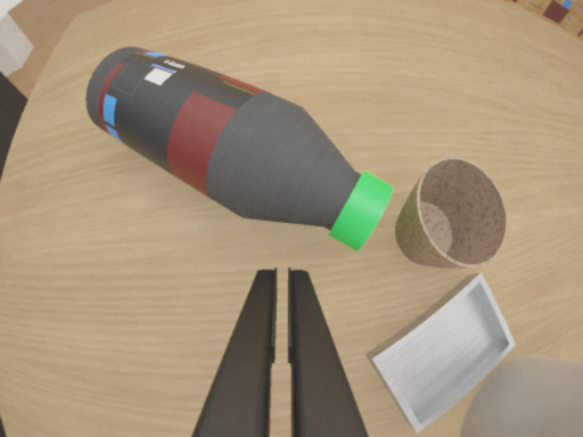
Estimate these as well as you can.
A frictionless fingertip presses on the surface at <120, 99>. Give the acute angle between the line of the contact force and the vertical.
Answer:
Around 33 degrees.
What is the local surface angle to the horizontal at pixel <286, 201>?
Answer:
Around 57 degrees.
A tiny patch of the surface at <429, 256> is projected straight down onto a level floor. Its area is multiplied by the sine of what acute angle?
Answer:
Around 8 degrees.
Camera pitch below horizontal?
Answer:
Around 73 degrees.
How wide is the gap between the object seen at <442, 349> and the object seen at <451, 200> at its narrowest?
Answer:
Around 14 millimetres.
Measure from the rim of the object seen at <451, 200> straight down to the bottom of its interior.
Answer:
Around 38 millimetres.
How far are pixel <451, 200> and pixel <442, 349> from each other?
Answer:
Around 75 millimetres.
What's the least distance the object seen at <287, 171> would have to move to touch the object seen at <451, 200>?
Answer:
Around 9 millimetres.
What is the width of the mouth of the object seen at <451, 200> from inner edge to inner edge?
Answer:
Around 44 millimetres.
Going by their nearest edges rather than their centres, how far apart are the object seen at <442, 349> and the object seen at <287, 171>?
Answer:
Around 45 millimetres.
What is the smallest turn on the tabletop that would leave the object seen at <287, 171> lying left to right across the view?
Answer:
Around 31 degrees.
